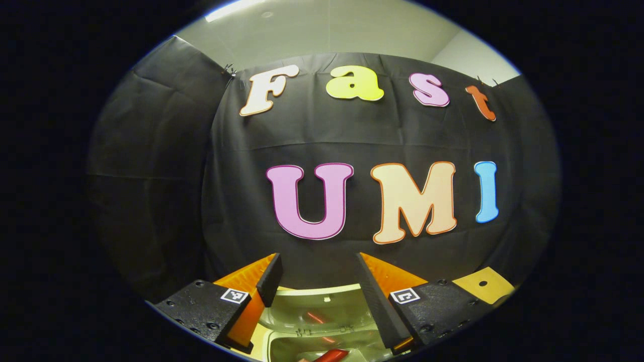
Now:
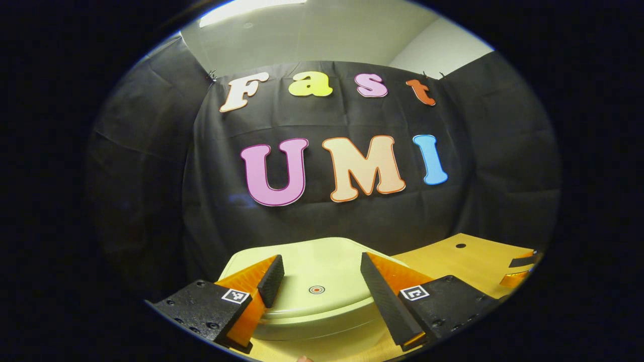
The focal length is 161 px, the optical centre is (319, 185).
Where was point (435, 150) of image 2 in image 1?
[494, 181]
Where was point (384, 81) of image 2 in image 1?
[443, 85]
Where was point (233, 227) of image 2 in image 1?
[258, 253]
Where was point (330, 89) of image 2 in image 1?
[380, 92]
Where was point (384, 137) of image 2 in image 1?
[445, 163]
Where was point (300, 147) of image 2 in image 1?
[342, 175]
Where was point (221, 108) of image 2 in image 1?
[241, 111]
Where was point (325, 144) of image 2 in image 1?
[374, 172]
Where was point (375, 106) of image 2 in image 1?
[435, 120]
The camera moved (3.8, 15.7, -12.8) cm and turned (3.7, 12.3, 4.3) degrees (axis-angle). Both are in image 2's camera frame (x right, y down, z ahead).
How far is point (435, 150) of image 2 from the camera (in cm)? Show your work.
Match in image 1: (494, 181)
Lens distortion: too large to triangulate
Depth by eye ≈ 63.7 cm
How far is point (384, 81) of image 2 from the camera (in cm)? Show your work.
Match in image 1: (443, 85)
Lens distortion: too large to triangulate
Depth by eye ≈ 65.1 cm
